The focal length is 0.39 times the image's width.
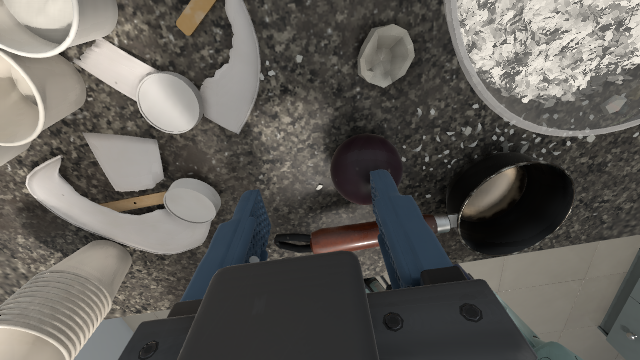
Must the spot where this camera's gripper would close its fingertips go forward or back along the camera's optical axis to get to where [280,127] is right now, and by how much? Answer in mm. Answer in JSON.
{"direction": "forward", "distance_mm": 35}

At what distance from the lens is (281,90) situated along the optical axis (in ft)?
0.592

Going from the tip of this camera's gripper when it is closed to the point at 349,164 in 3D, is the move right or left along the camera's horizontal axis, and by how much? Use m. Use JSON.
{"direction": "right", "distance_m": 0.020}

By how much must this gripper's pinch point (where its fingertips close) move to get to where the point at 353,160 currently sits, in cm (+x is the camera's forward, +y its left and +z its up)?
(0.6, -2.2, 2.4)

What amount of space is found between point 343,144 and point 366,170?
0.027 m

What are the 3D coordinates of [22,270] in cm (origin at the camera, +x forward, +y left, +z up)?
(24.4, 27.5, -8.4)

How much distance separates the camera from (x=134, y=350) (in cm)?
6.7

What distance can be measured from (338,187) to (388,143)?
0.043m

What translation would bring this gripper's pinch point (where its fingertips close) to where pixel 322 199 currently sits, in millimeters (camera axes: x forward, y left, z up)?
(65, -3, -5)

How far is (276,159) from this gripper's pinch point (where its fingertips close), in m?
0.063

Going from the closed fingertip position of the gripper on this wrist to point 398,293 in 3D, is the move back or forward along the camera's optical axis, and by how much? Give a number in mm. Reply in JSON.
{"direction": "back", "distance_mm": 90}

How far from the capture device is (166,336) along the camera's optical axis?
6.9 centimetres

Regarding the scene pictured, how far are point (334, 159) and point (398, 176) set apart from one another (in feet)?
0.140

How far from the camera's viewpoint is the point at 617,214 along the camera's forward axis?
24.4 centimetres

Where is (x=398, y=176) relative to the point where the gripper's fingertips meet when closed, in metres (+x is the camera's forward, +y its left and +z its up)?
(0.011, -0.052, 0.014)

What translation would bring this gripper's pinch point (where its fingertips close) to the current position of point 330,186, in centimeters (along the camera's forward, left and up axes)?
(5.9, -1.0, 0.7)

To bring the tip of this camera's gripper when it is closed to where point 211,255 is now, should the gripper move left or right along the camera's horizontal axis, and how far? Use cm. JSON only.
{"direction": "left", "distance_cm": 4.3}

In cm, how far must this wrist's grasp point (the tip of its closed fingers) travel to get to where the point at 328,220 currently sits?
7.9

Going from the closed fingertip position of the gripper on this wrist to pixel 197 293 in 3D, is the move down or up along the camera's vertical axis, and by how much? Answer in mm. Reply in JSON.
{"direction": "down", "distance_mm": 27}

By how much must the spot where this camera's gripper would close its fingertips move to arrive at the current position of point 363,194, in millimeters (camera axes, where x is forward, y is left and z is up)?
(10, -29, 3)
